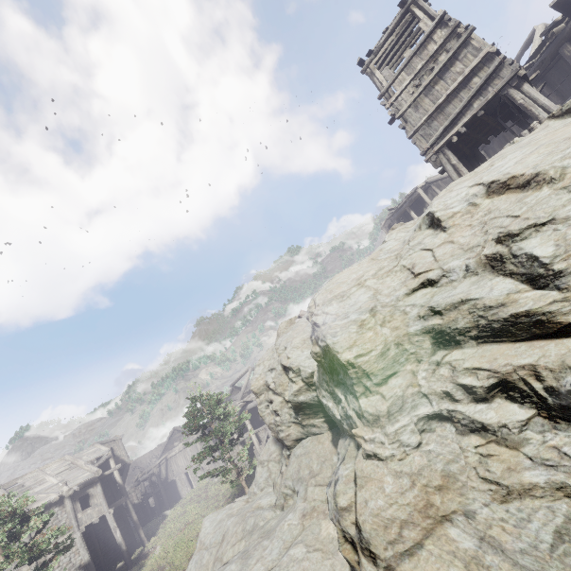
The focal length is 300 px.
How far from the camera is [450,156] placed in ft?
39.2

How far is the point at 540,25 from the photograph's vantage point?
1823cm

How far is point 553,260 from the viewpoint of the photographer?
376 cm

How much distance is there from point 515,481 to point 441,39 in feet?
47.3

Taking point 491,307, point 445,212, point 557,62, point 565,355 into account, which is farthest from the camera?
point 557,62

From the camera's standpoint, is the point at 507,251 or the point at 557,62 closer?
the point at 507,251

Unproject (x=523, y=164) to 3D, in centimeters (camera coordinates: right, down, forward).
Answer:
(384, -194, 484)

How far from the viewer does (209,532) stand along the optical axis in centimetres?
1229

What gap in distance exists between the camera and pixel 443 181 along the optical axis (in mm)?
31023

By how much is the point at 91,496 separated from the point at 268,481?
2018cm

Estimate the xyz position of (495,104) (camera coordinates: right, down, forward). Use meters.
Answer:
(9.32, -7.98, 13.32)

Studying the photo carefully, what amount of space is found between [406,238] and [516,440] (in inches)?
168

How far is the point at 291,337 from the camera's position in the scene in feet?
37.2

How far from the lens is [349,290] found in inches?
252

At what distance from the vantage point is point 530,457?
12.0 feet

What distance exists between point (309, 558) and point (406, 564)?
12.0ft

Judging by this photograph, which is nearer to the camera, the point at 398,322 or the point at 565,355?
the point at 565,355

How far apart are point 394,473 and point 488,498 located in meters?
1.16

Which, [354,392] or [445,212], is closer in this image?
[354,392]

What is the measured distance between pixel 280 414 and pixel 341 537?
20.1ft

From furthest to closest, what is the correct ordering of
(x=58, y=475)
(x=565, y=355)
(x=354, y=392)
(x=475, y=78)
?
(x=58, y=475), (x=475, y=78), (x=354, y=392), (x=565, y=355)

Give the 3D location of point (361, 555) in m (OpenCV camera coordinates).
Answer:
(1.10, 3.86, 4.25)

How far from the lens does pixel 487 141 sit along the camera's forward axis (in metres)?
13.4
